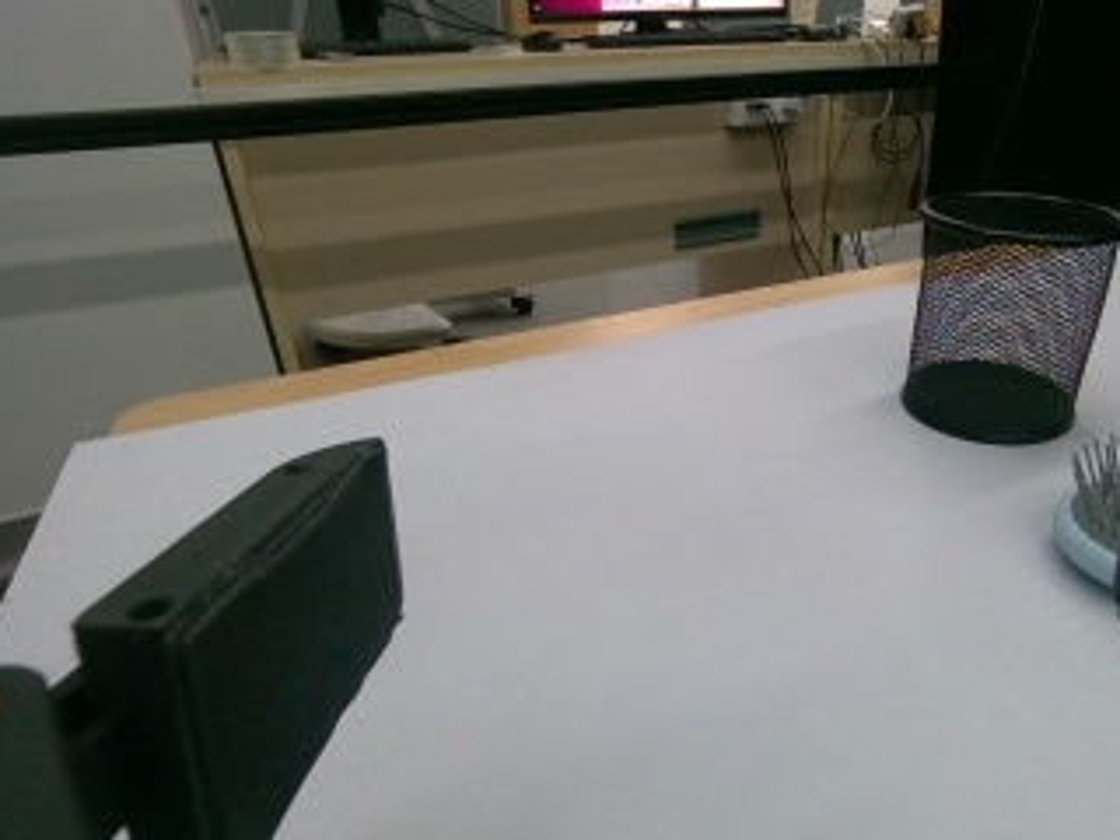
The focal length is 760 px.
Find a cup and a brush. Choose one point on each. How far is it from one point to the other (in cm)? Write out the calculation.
Cup: at (1020, 250), depth: about 30.9 cm
Brush: at (1090, 519), depth: about 28.1 cm
Difference in the image plane: about 10.7 cm
Depth difference = 30.9 - 28.1 = 2.8 cm
Straight-line distance = sqrt(difference in the image plane^2 + depth difference^2) = sqrt(10.7^2 + 2.8^2) = 11.1 cm
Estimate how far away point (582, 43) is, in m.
1.585
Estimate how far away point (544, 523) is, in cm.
30.5
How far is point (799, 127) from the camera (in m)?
1.618
